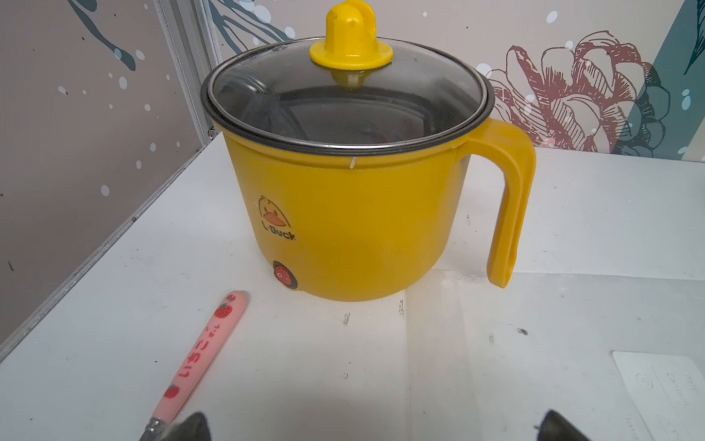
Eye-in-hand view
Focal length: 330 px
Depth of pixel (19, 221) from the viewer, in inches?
10.8
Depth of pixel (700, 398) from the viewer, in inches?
7.0
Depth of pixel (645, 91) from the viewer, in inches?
15.1
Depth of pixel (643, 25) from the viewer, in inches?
13.8
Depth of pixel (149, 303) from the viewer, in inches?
9.2
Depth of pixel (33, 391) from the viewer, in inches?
7.6
